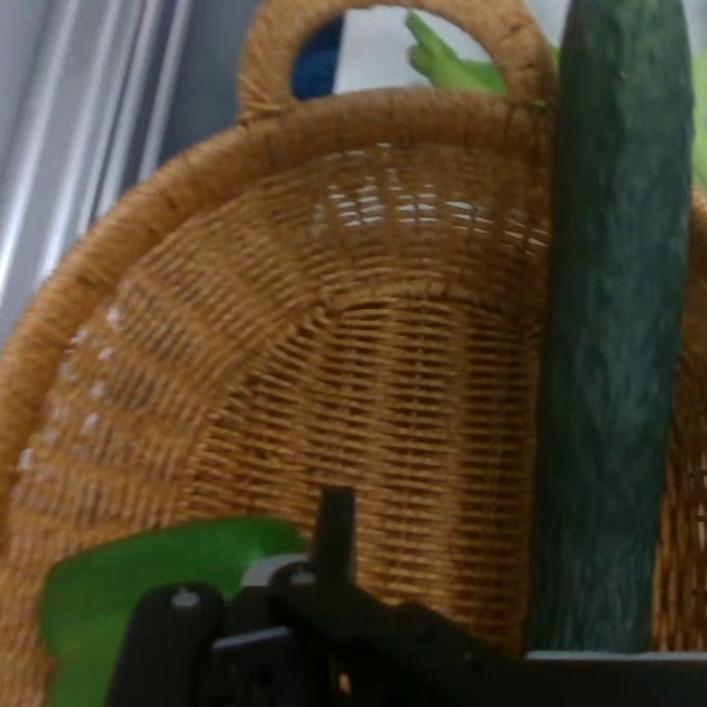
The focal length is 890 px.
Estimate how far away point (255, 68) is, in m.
0.294
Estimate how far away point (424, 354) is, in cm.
34.1
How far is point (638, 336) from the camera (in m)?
0.236
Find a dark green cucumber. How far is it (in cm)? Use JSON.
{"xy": [626, 96], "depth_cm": 23.9}
